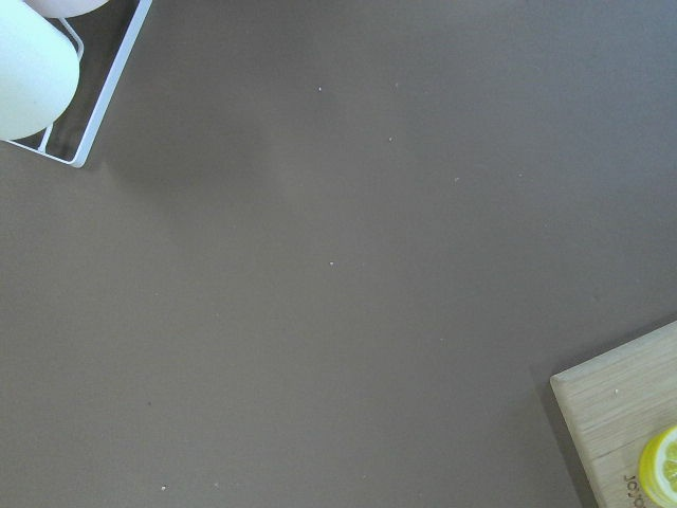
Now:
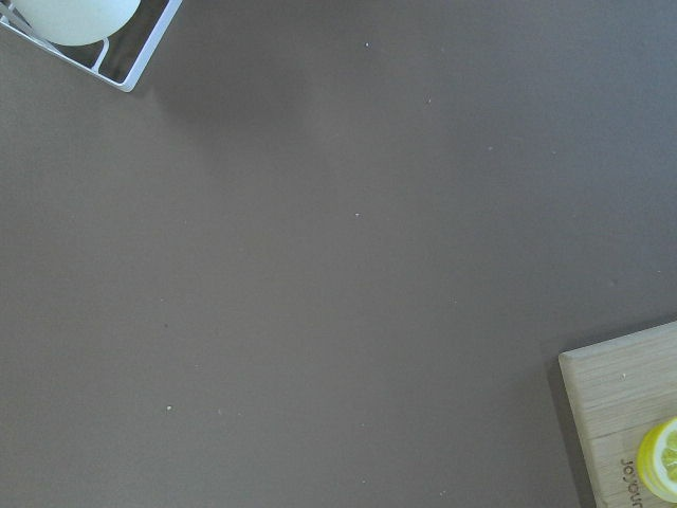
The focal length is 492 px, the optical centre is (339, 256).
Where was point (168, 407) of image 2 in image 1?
[163, 488]
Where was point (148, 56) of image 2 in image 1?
[96, 128]
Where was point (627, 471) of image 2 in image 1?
[631, 486]
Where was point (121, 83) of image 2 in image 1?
[70, 160]
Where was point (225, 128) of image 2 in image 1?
[185, 192]
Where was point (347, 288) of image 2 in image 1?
[330, 340]
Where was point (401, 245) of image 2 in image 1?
[379, 288]
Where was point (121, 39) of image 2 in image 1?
[65, 114]
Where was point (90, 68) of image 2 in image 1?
[36, 149]
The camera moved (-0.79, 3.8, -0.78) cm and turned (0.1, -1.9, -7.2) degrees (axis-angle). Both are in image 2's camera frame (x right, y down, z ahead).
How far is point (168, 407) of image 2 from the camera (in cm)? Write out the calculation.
In image 1: (163, 488)
Lens distortion: small
Without the rotation = (163, 488) rotated by (-0.1, 1.9, 7.2) degrees = (154, 464)
Parallax in y = 464 - 407 = 57 px
Pixels from centre = 464 - 256 = 208 px
Depth = (focal length * move down - pixels from centre * move ahead) / parallax = (492 * 3.8 - 208 * (-0.78)) / 57 = (1869.6 - (-162.24)) / 57 = 2031.84 / 57 = 35.6 cm
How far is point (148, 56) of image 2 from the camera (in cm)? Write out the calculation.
In image 1: (96, 128)
Lens distortion: small
Without the rotation = (96, 128) rotated by (-0.1, 1.9, 7.2) degrees = (134, 103)
Parallax in y = 103 - 56 = 47 px
Pixels from centre = 103 - 256 = -153 px
Depth = (focal length * move down - pixels from centre * move ahead) / parallax = (492 * 3.8 - (-153) * (-0.78)) / 47 = (1869.6 - 119.34) / 47 = 1750.26 / 47 = 37.2 cm
